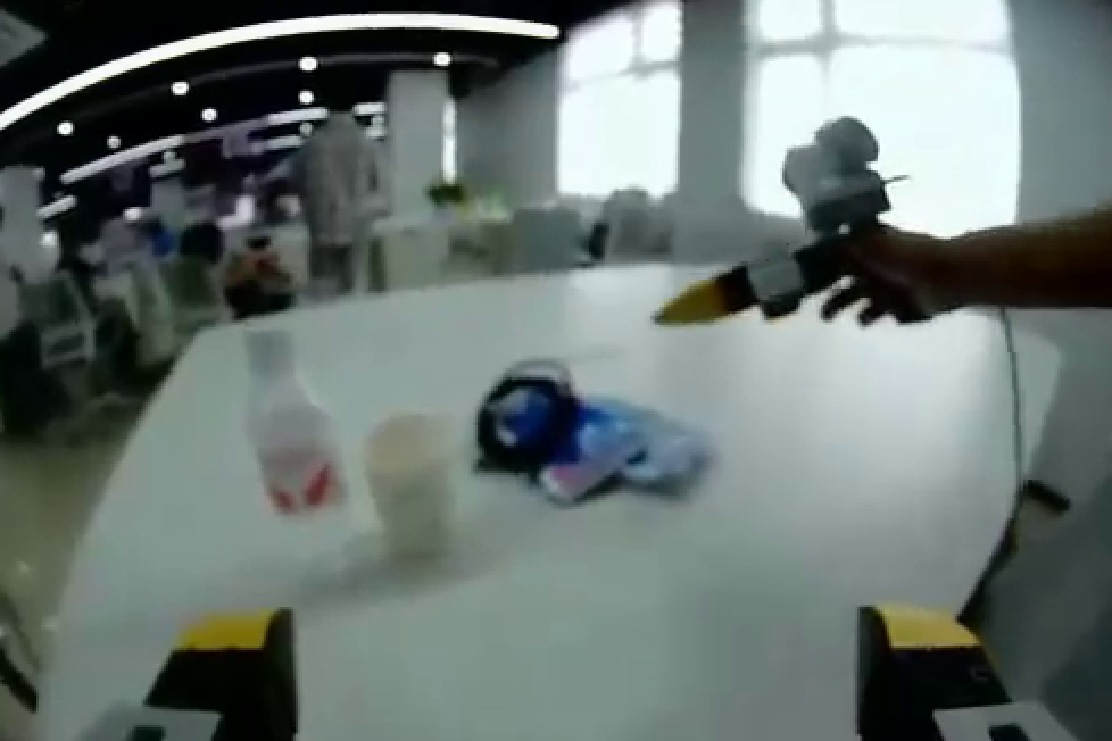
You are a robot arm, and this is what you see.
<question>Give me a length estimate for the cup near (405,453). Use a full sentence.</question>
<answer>The maximum extent of the cup near (405,453) is roughly 10 centimetres.</answer>
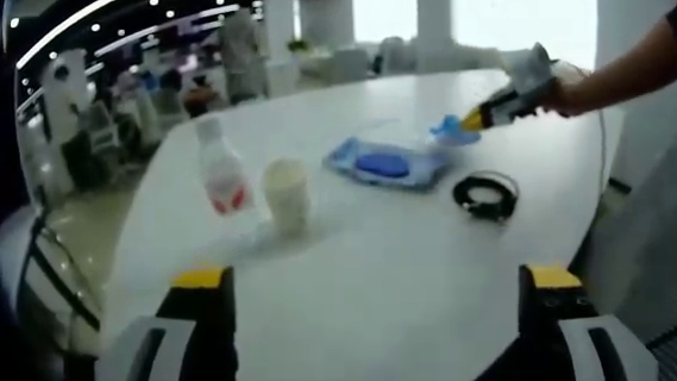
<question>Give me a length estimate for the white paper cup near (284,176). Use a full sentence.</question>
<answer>The maximum extent of the white paper cup near (284,176) is roughly 10 centimetres.</answer>
